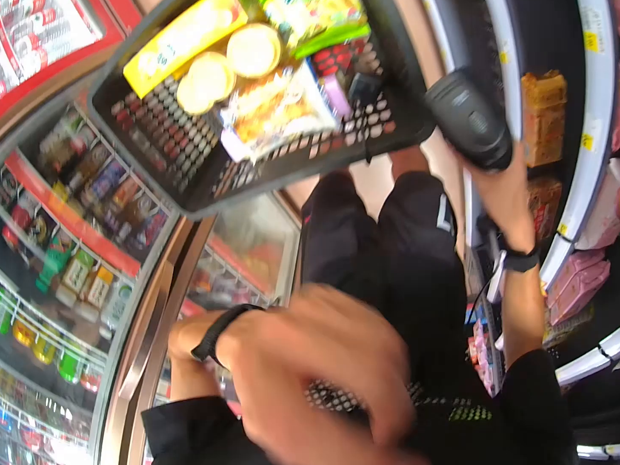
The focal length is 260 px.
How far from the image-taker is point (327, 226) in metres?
0.53

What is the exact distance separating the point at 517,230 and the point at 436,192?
1.113 ft

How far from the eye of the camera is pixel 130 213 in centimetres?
68.9

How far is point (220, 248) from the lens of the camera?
990 millimetres

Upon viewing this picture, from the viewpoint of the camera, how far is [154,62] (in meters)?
0.29

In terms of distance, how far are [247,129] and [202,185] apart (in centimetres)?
20.0

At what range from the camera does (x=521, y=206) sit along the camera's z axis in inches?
7.74

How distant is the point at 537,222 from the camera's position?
1.837ft

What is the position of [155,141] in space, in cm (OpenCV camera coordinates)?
(-31.7, -18.2, 44.6)

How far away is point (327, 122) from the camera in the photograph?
0.39 m

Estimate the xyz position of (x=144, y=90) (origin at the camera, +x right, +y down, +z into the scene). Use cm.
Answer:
(-27.8, -23.2, 32.4)

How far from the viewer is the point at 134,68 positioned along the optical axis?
0.954ft

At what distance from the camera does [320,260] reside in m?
0.49

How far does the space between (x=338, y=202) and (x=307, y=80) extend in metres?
0.28

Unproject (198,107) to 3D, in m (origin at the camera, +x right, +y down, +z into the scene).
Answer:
(-0.212, -0.233, 0.421)
